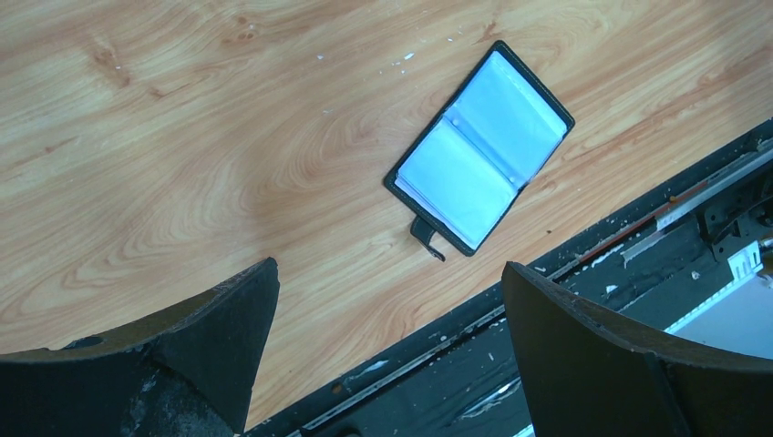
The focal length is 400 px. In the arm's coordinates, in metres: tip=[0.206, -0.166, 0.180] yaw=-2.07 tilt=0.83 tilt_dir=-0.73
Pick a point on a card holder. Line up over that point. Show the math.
Card holder: at (476, 157)
Going straight down, the gripper lands at: (336, 224)
Gap right in the picture ≈ 0.116 m
Gap up in the picture ≈ 0.056 m
Picture right, in the arm's axes = (cos(yaw), sin(yaw)) = (cos(-2.07), sin(-2.07)) = (-0.479, -0.878)
Picture up, in the arm's axes = (-sin(yaw), cos(yaw)) = (0.878, -0.479)
Move = gap right × picture right + gap up × picture up = 0.116 × (-0.479, -0.878) + 0.056 × (0.878, -0.479) = (-0.006, -0.129) m
Target = tip + move = (0.206, -0.166) + (-0.006, -0.129) = (0.200, -0.295) m
Distance to move = √((-0.006)² + (-0.129)²) = 0.129 m
Already lined up (within 0.02 m)? 0.129 ≥ 0.02, so no
